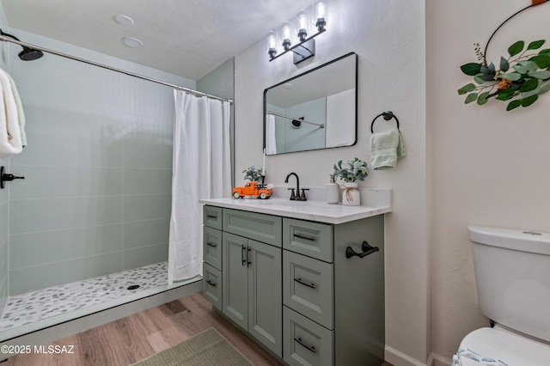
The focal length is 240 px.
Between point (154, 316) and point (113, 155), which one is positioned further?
point (113, 155)

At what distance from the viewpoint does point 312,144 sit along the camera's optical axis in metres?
1.79

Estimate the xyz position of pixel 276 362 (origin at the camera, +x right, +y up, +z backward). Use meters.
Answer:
(0.01, -1.04, -1.38)

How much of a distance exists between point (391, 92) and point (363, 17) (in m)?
0.55

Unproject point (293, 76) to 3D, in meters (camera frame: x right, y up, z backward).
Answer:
(0.15, 0.87, -1.93)

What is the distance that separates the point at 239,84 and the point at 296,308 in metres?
2.15

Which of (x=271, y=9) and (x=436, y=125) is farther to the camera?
(x=271, y=9)

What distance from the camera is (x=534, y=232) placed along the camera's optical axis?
1.00 metres

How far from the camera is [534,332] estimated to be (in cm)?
90

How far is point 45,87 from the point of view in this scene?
7.10 feet

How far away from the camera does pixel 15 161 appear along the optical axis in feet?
6.72

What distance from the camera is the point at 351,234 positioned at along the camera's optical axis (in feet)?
3.76

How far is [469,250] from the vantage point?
1.20m

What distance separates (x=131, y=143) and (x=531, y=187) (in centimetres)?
319

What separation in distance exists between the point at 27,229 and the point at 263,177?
2125 millimetres

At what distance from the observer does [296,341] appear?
1.20 meters

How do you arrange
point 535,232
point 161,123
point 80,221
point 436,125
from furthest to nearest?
1. point 161,123
2. point 80,221
3. point 436,125
4. point 535,232

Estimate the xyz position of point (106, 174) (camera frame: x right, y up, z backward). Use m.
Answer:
(-1.77, 0.09, -2.49)

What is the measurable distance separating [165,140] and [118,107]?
0.57 metres

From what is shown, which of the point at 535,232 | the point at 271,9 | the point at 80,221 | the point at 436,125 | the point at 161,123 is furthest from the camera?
the point at 161,123

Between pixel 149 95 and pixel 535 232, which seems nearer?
pixel 535 232

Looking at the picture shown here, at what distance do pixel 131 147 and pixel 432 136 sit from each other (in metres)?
2.80

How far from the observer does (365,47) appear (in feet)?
4.91
